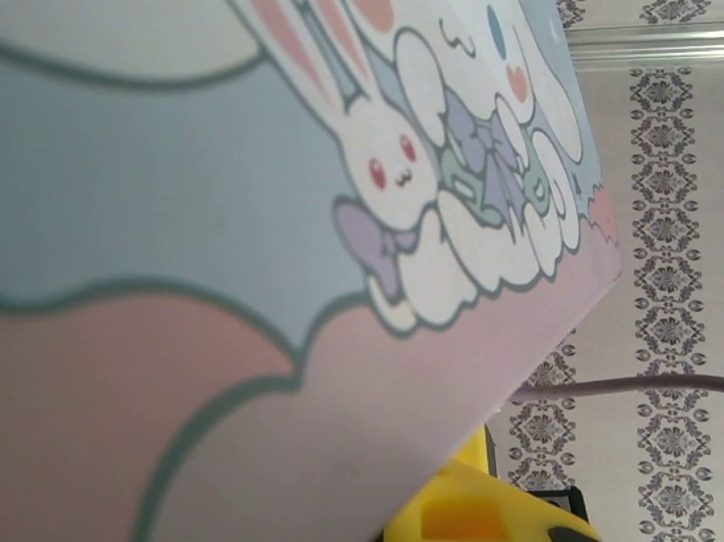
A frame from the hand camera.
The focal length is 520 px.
Calculate the distance from the surface at (635, 233) to the patterned wall @ (688, 249). -> 6 cm.
Is the patterned wall @ (688, 249) in excess of 20 cm from the lens? -> Yep.
Find out if the surface at (695, 232) is farther than 150 cm from the camera -> Nope.
Find the depth of the surface at (663, 242). -> 61 cm.
How far from the camera would you say the surface at (682, 287) is? -> 59 cm.
Range to the surface at (715, 333)? -> 57 cm.
Tell me the depth offset from the surface at (617, 446) to the surface at (634, 46). -> 9 cm.
distance camera the surface at (635, 233) -> 62 cm.
